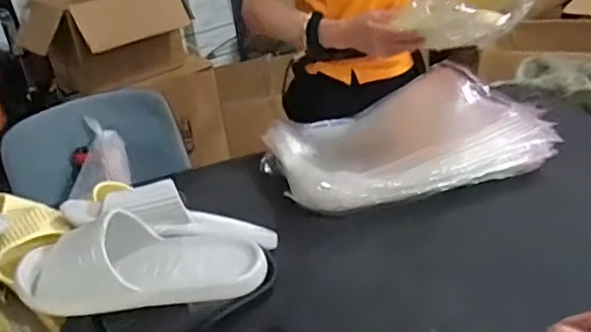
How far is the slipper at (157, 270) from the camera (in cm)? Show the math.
Edges: (14, 279), (265, 252)
Real span parallel to the image plane ≈ 27.4 cm
Span in pixels = √((265 − 14)² + (279 − 252)²) = 252 px
Focal length ≈ 590 px
Distance = focal length × real span ÷ span in pixels = 590 × 27.4 ÷ 252 = 64.2 cm
